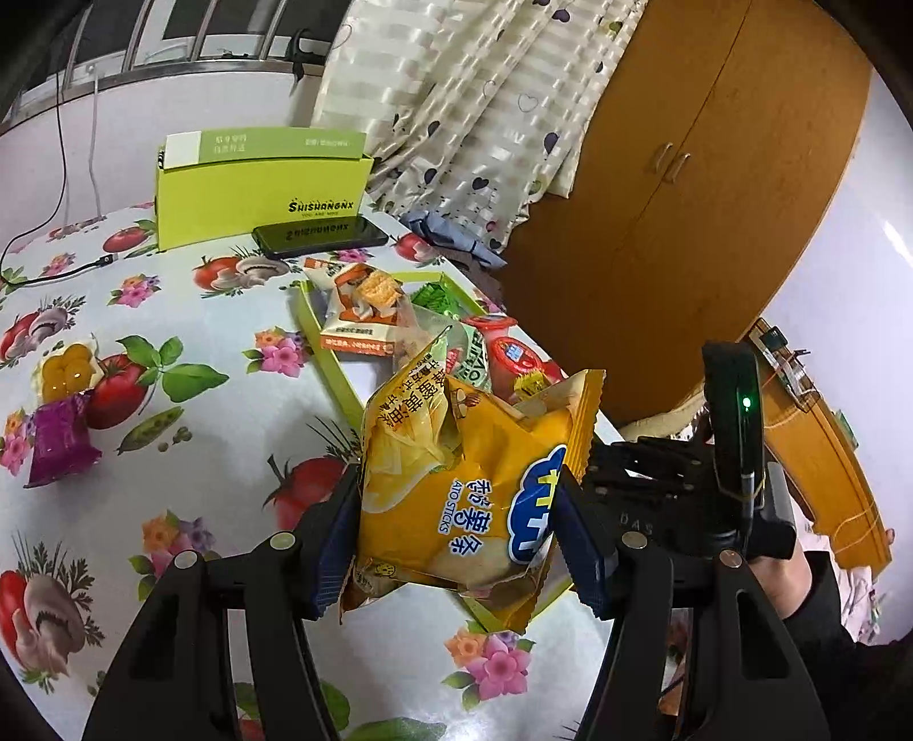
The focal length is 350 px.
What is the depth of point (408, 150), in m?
0.61
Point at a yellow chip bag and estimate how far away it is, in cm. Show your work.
Pixel: (461, 469)
Edges: (362, 455), (552, 498)
Apparent span = √((552 - 362)² + (498 - 455)²) = 195 px
Physical span ≈ 5.5 cm
Depth = focal length × physical span / apparent span = 350 × 5.5 / 195 = 9.9 cm
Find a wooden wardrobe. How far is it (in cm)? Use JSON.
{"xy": [663, 183], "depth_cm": 67.2}
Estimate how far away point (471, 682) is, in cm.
13.7
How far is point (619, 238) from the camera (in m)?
0.82
